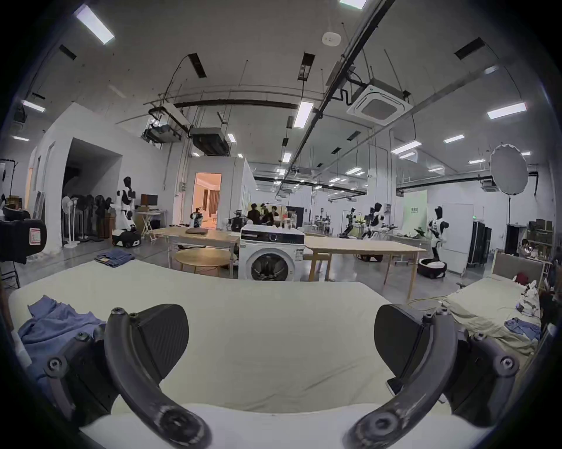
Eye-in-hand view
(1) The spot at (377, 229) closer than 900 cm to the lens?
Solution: yes
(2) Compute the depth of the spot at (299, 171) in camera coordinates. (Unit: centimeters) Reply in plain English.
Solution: From the viewpoint of this photo, the spot at (299, 171) is 801.2 cm away.
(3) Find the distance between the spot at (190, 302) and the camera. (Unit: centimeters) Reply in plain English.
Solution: Along the camera's viewing axis, the spot at (190, 302) is 64.1 cm out.
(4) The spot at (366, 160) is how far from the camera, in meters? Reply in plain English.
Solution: The spot at (366, 160) appears at a camera distance of 6.818 m.
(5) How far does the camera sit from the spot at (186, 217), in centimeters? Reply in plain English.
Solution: The depth of the spot at (186, 217) is 585.5 cm.
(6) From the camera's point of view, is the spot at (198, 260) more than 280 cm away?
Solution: no
